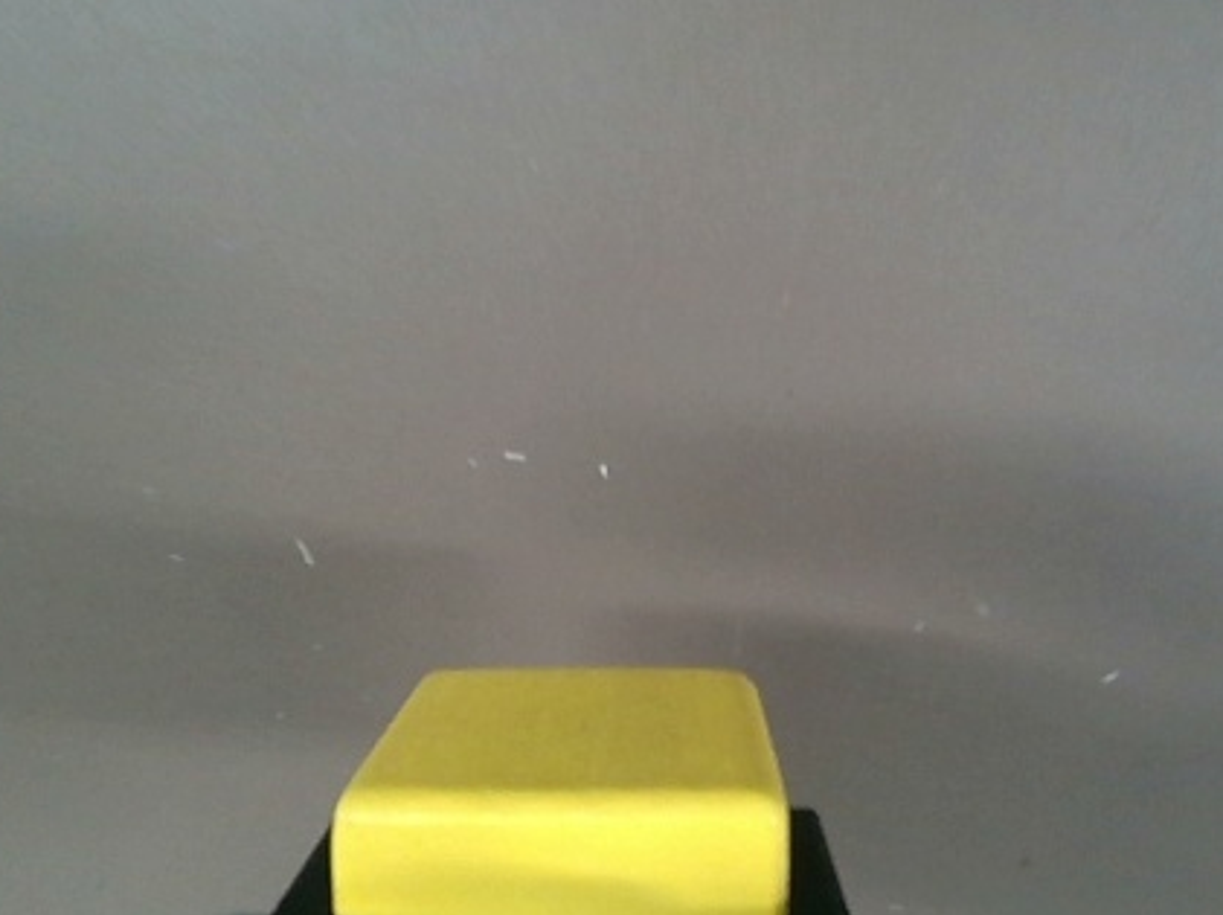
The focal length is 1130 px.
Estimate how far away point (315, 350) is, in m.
0.254
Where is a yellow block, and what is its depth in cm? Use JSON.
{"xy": [559, 840], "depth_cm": 12.5}
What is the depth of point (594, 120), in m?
0.243
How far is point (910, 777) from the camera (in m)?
0.278
